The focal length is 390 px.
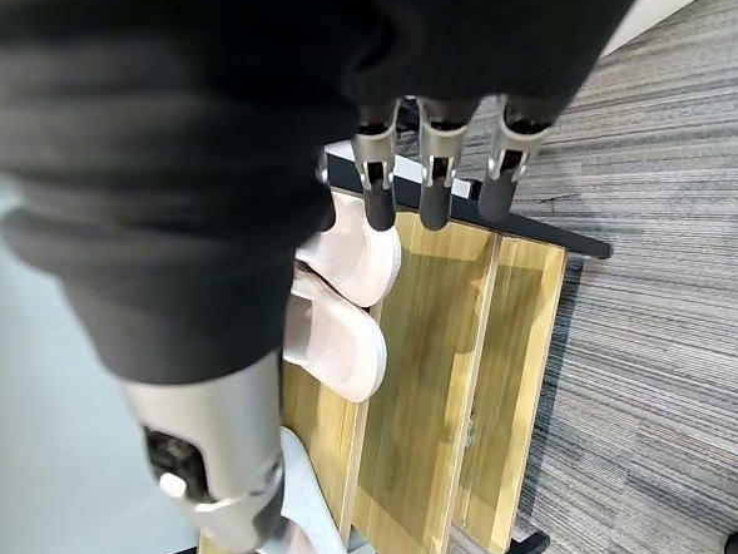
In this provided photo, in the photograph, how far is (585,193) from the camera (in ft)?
2.227

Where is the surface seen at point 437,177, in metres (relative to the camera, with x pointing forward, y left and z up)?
(0.162, -0.028, 0.040)

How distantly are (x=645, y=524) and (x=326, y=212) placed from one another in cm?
75.1

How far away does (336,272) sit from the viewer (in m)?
0.403

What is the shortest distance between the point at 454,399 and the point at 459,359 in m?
0.054

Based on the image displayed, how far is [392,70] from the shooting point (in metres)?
0.064

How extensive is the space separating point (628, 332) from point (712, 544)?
0.299 m

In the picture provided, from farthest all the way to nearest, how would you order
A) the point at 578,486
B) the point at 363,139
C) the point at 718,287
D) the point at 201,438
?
the point at 578,486, the point at 718,287, the point at 363,139, the point at 201,438

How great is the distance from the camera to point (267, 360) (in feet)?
0.202

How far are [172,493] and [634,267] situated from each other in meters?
0.708

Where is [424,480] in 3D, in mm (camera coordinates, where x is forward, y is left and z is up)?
(527, -77, -282)

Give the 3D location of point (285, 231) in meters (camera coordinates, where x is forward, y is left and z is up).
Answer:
(0.055, 0.012, 0.006)

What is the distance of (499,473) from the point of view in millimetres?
639

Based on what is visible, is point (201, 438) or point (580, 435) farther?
point (580, 435)

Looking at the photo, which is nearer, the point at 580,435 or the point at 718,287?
the point at 718,287

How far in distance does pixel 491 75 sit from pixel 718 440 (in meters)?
0.679

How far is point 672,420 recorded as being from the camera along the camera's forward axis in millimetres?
555

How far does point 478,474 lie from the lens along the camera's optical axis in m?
0.656

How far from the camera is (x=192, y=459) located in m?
0.059

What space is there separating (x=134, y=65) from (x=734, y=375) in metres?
0.705

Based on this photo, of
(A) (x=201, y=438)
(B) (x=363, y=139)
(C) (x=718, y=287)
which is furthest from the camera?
(C) (x=718, y=287)

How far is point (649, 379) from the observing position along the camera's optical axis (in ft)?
1.909
